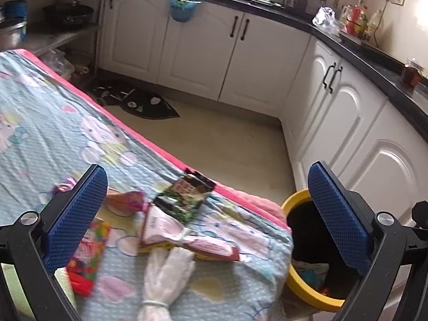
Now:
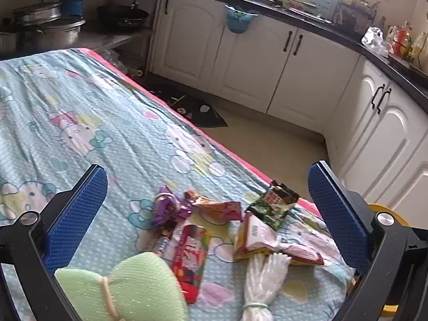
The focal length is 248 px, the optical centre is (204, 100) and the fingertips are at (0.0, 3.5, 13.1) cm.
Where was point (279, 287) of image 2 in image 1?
[184, 284]
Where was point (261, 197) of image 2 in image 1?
[171, 186]
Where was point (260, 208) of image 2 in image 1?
[169, 198]
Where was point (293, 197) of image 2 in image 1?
[208, 185]
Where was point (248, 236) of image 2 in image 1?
[146, 229]
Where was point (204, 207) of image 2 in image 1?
[108, 198]
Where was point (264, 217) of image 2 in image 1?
[173, 207]
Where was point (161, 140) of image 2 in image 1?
[74, 132]
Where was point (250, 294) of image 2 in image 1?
[148, 291]
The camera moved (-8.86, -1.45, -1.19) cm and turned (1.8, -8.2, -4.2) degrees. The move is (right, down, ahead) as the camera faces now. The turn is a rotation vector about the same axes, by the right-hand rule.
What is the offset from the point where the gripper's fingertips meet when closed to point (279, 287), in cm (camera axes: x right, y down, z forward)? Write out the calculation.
In image 1: (184, 284)
Lens distortion: too large to triangulate
Estimated depth ≈ 20.2 cm
Right of the camera ≈ 8.1 cm
Down from the camera ≈ 20.1 cm
Offset = (right, down, depth) - fingertips = (8.1, 20.1, 20.2) - (0.0, 3.5, 13.1) = (8.1, 16.6, 7.1) cm
Between the fingers? no
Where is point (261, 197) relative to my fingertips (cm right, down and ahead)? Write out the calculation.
In image 1: (171, 186)
Lens distortion: too large to triangulate
Estimated depth ≈ 32.2 cm
Right of the camera ≈ 8.0 cm
Down from the camera ≈ 13.5 cm
Offset = (right, down, depth) - fingertips = (8.0, 13.5, 32.2) - (0.0, 3.5, 13.1) = (8.0, 10.0, 19.1) cm
Between the fingers? no
